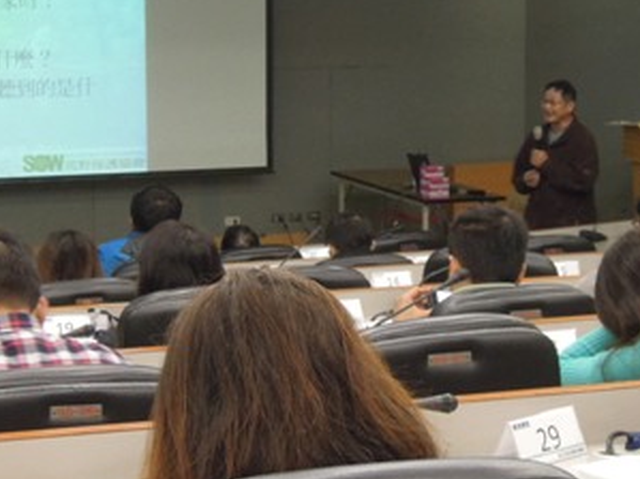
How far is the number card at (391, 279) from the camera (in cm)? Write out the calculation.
Endpoints: (368, 278), (413, 278)
Physical span ≈ 16.8 cm
Span in pixels = 413 - 368 = 45 px
Focal length ≈ 2010 px
Depth = focal length · physical span / span in pixels = 2010 · 16.8 / 45 = 750.4 cm
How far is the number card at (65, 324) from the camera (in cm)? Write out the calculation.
Endpoints: (44, 325), (92, 324)
Physical span ≈ 14.2 cm
Span in pixels = √((92 - 44)² + (325 - 324)²) = 48 px
Depth = focal length · physical span / span in pixels = 2010 · 14.2 / 48 = 594.6 cm
